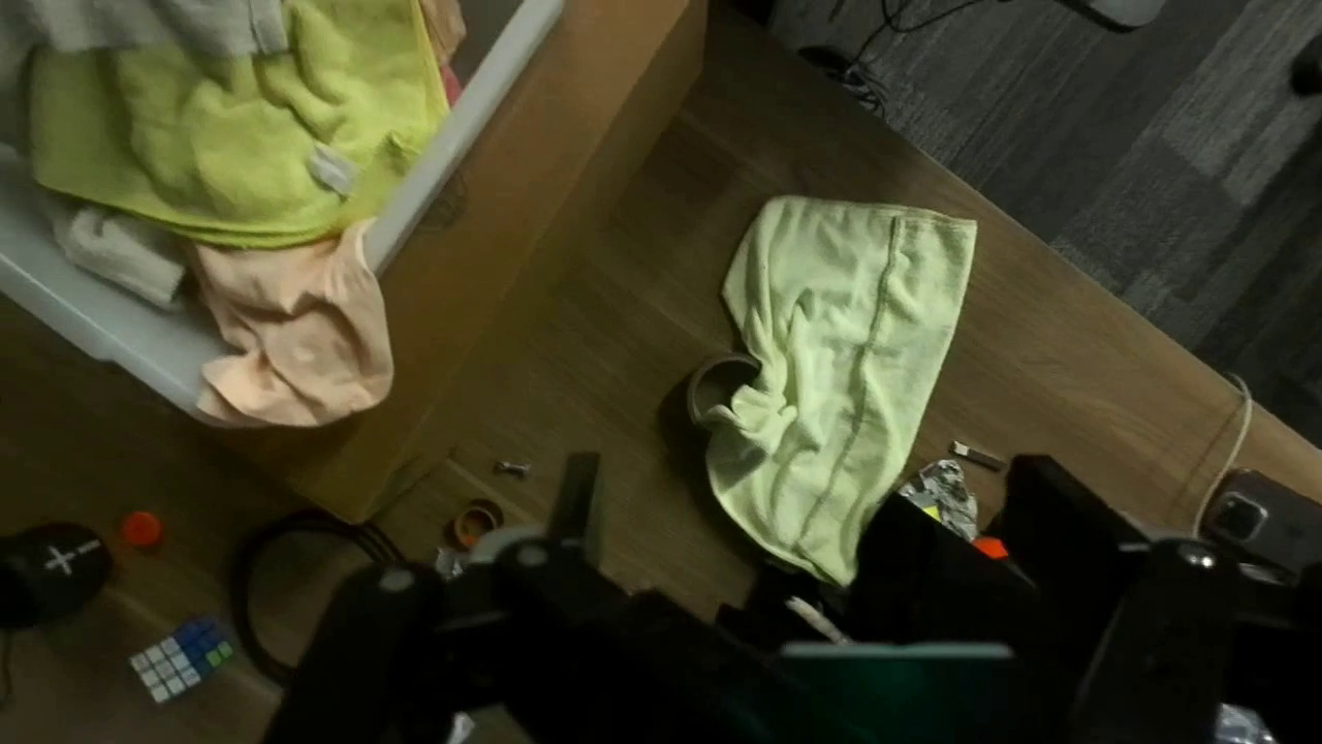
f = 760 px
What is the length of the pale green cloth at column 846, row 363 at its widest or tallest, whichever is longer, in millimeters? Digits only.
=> 366
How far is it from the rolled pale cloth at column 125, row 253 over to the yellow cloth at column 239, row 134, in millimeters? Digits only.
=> 100
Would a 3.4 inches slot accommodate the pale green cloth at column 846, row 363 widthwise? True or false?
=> False
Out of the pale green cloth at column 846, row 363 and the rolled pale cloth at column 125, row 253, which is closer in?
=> rolled pale cloth
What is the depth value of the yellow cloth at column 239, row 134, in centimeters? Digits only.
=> 44.1
